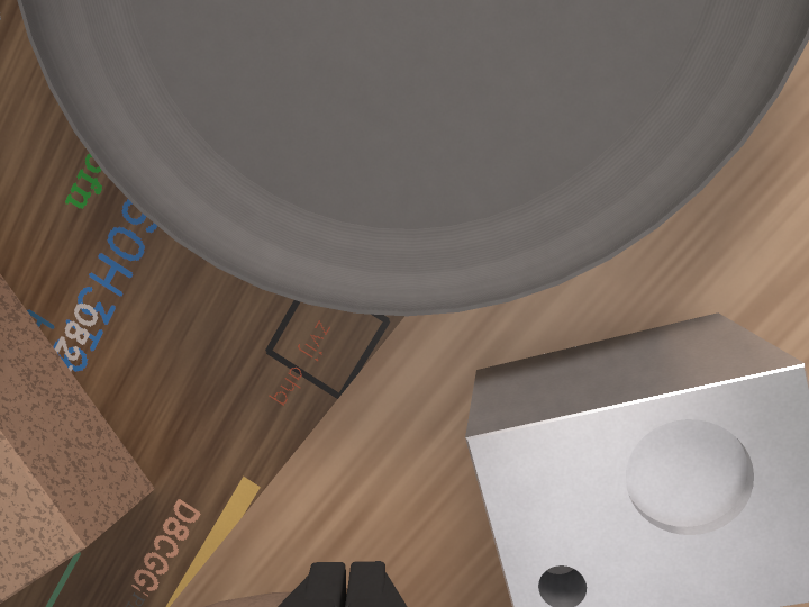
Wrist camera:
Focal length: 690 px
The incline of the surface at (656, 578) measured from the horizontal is 0°.
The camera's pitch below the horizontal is 77°.
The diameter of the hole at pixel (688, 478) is 1.0 inches.
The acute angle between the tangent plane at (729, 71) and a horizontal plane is 29°.
